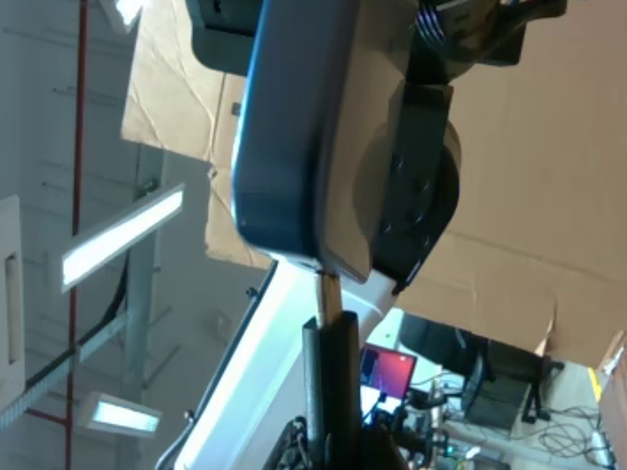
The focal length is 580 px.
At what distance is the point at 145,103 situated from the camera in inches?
33.74

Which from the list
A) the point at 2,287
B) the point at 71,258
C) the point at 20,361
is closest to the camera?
the point at 2,287

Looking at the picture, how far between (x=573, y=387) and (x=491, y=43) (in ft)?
11.299

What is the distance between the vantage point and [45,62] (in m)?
2.818

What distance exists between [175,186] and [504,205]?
8.730 ft

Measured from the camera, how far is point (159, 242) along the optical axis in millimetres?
3907

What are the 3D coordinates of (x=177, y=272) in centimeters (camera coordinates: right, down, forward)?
(-91.0, 25.8, 395.4)

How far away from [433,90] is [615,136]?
62.4 centimetres

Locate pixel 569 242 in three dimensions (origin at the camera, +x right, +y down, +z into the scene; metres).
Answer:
(0.367, 0.011, 0.794)

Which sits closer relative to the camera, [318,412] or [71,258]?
[318,412]

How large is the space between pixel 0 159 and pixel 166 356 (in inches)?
74.95

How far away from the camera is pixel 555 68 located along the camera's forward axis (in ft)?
2.415

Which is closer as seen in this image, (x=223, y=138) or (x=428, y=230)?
(x=428, y=230)

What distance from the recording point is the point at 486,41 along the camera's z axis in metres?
0.200

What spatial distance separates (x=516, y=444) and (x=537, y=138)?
297.5 centimetres

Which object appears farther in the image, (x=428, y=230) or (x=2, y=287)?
(x=2, y=287)

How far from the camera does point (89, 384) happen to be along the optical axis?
12.254ft

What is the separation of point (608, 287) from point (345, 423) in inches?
33.04

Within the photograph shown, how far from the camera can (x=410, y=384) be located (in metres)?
3.485

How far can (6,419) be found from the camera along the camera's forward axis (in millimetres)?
2603

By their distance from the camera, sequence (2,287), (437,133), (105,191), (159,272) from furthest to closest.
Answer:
(159,272), (105,191), (2,287), (437,133)

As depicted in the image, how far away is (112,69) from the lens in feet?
10.285

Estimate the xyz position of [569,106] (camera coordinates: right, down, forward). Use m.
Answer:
(0.344, -0.172, 0.745)
